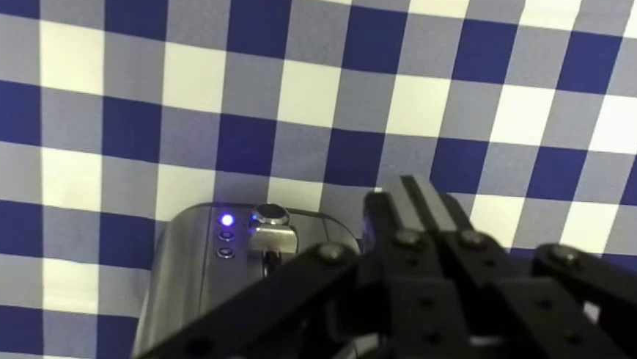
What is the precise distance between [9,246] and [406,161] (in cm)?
29.9

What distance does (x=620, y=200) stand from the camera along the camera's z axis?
435mm

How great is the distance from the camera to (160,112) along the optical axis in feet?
1.213

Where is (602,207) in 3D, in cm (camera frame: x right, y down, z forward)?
(22.6, 2.2, 43.5)

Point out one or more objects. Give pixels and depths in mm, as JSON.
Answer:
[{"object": "lever", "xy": [274, 237], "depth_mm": 330}, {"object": "lit blue light", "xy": [228, 220], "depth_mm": 360}]

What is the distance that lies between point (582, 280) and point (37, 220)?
0.377 metres

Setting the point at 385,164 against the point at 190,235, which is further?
the point at 385,164

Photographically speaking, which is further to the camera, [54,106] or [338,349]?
[54,106]

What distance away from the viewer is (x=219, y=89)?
369 mm

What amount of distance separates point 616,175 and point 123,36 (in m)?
0.381

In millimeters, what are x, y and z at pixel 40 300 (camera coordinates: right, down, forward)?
(-213, 93, 413)

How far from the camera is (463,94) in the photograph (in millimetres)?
388

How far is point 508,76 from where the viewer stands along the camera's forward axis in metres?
0.388

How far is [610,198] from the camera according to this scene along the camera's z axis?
1.422 ft

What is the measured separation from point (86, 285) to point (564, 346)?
39.2cm

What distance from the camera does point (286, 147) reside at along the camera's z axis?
0.389m

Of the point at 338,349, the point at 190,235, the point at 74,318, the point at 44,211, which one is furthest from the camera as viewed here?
the point at 74,318

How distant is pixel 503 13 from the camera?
370 mm
